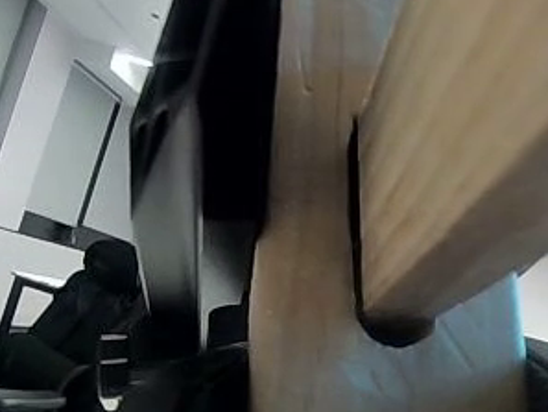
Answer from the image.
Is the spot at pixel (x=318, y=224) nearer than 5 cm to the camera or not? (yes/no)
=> No.
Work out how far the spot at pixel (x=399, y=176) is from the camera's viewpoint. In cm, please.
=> About 6.3 cm.
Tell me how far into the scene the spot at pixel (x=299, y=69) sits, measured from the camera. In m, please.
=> About 0.089 m.
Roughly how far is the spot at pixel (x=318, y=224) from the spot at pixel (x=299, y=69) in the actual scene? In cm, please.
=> About 2.4 cm.
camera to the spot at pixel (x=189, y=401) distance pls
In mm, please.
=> About 70 mm.
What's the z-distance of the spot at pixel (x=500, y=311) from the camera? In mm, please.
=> About 75 mm.
